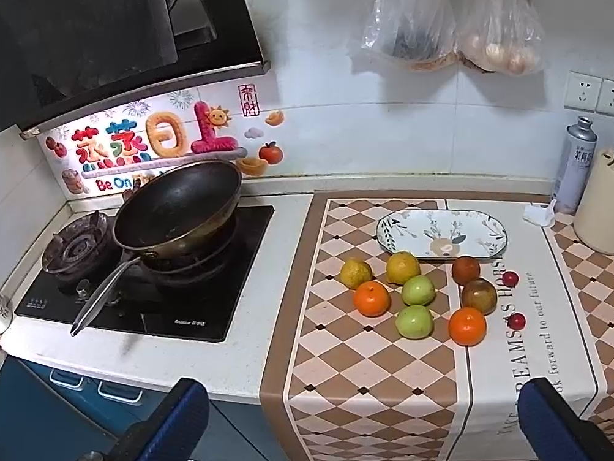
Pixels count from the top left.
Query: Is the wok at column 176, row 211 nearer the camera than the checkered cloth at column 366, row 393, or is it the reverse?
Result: The checkered cloth
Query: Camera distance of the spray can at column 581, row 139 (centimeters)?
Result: Around 71.4 cm
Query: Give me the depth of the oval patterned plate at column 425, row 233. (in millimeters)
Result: Around 811 mm
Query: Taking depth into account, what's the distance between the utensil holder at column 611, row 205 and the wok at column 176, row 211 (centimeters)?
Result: Around 98.6 cm
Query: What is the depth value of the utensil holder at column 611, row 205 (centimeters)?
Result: Around 66.4 cm
